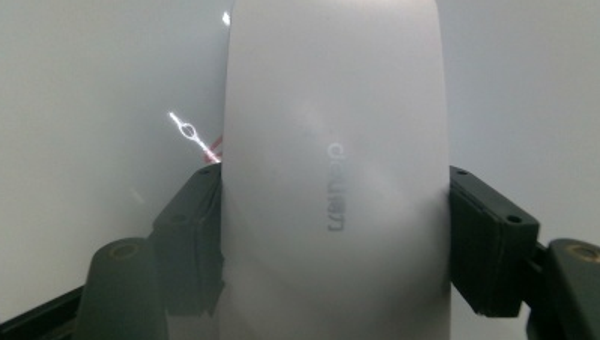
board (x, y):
(x=71, y=98)
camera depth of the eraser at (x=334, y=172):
83 mm
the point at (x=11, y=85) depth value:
127 mm
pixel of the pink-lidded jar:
no pink-lidded jar visible
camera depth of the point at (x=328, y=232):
82 mm
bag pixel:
not in frame
